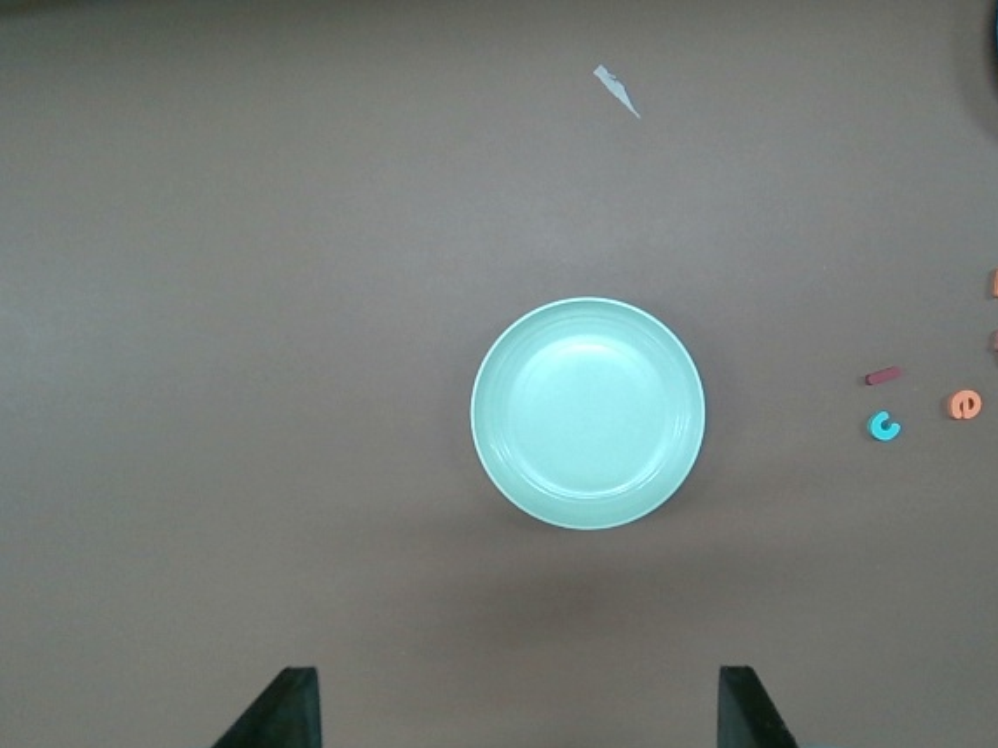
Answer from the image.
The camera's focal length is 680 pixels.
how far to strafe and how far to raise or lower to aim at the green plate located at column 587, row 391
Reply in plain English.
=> It needs 3.0 cm to the right and 5.5 cm up.
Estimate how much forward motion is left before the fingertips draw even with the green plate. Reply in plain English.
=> Estimated 42.9 cm.
